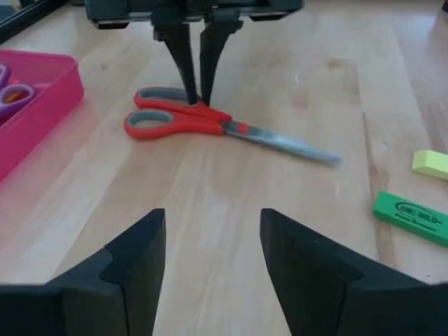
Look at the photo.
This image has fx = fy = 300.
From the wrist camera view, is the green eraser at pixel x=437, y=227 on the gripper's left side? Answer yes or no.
No.
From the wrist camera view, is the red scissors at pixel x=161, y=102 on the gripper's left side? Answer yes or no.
Yes.
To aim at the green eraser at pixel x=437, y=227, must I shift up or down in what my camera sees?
Down.
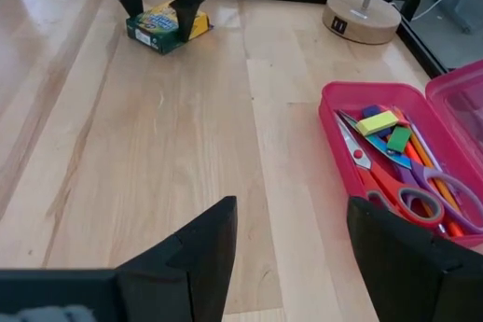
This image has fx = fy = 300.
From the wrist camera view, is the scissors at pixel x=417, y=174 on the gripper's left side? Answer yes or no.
No.
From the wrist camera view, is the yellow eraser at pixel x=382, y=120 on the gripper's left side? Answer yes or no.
No.
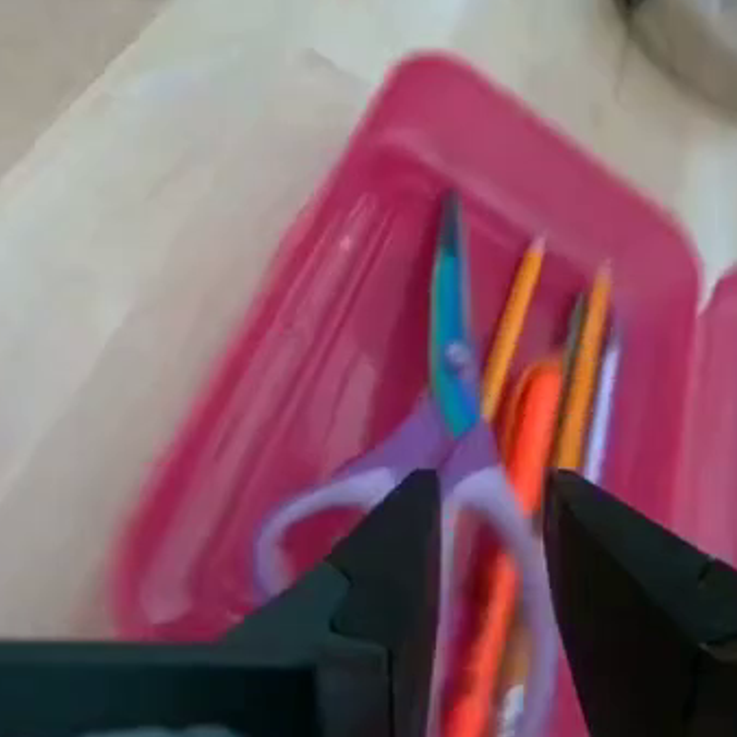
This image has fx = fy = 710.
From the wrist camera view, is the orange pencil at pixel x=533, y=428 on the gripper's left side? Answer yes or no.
No.
